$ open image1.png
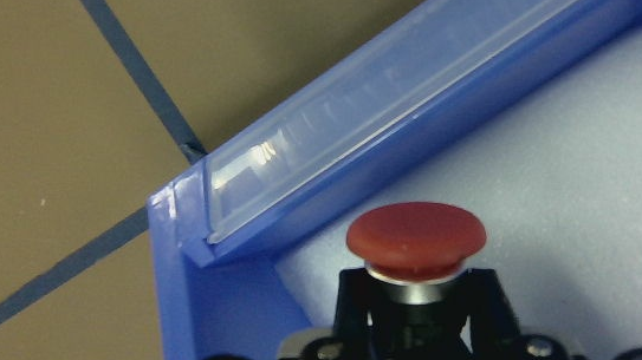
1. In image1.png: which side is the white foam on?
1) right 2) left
1
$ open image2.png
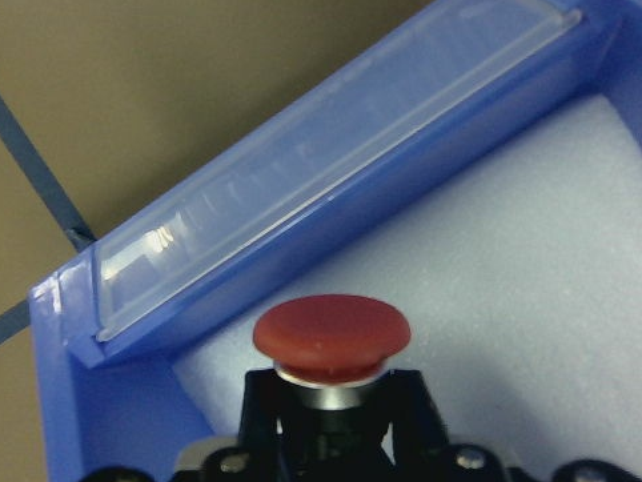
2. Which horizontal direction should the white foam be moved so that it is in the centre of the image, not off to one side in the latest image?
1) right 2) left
2
